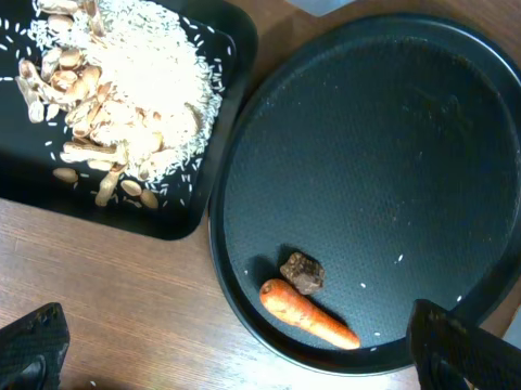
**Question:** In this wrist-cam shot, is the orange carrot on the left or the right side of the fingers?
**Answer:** right

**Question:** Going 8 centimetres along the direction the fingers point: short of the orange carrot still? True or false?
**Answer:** true

